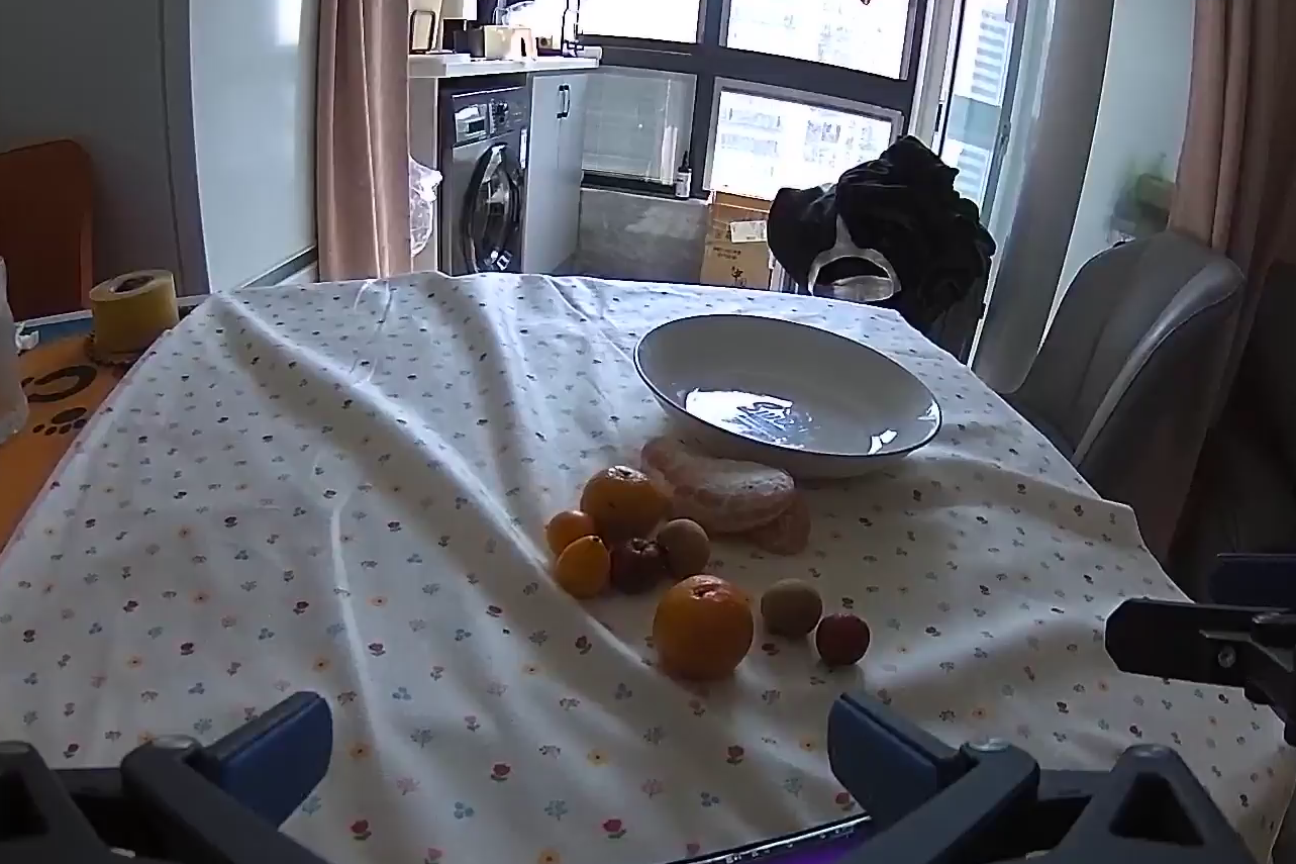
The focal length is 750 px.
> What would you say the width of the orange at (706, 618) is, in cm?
4.2
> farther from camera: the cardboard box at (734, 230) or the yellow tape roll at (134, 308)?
cardboard box
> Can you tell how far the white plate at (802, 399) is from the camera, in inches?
20.4
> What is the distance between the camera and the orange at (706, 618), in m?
0.298
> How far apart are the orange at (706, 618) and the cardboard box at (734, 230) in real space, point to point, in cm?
250.9
